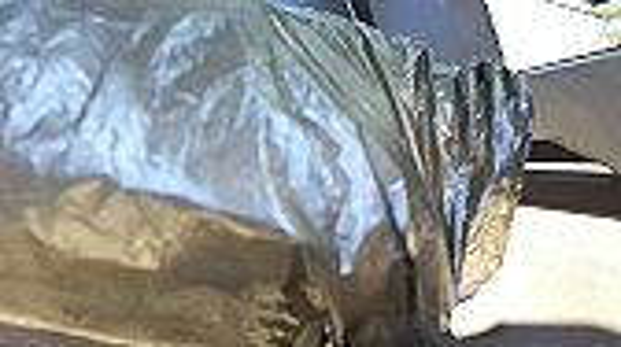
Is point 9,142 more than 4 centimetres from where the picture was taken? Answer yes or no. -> Yes.
